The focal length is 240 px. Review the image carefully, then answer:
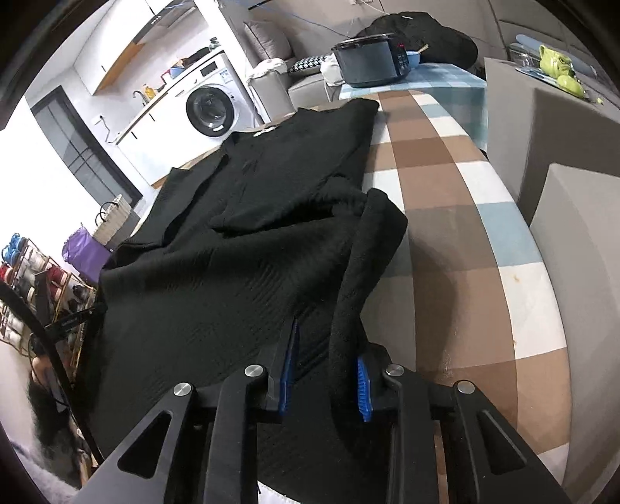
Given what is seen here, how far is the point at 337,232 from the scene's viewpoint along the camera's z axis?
0.191 meters

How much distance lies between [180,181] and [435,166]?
0.564 m

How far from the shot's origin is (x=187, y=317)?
214 mm

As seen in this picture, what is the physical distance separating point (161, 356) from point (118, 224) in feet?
5.690

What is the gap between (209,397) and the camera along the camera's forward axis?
0.069 m

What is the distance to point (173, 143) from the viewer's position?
7.236 feet

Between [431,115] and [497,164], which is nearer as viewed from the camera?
[431,115]

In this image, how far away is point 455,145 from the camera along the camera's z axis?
0.780 ft

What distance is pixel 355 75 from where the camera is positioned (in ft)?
2.426

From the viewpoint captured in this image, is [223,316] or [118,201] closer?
[223,316]

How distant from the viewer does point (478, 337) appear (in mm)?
125

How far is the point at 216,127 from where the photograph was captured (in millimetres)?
1873

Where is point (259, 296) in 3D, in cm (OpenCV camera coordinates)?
(-5.0, 2.4, 19.4)

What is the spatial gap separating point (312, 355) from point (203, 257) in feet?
0.509

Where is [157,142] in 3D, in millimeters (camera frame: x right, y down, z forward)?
(-2041, -1578, 2185)

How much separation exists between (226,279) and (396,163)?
226mm

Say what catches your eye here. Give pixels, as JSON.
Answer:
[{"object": "dark rice cooker", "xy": [368, 62]}]

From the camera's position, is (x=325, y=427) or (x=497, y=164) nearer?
(x=325, y=427)
